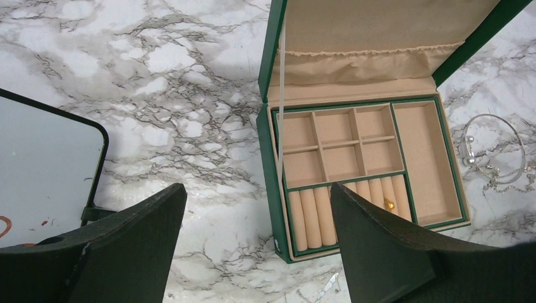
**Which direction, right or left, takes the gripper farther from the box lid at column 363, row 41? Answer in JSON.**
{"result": "left"}

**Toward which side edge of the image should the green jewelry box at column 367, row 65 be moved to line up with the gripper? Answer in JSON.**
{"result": "left"}

